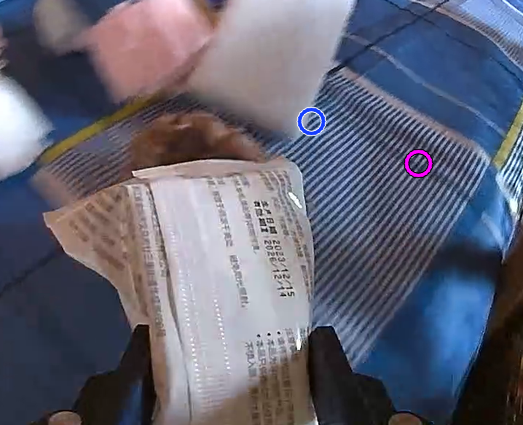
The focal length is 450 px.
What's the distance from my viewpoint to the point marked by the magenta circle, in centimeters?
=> 22.6 cm.
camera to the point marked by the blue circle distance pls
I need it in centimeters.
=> 22.5 cm.
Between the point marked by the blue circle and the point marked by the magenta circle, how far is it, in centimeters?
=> 6.1 cm.
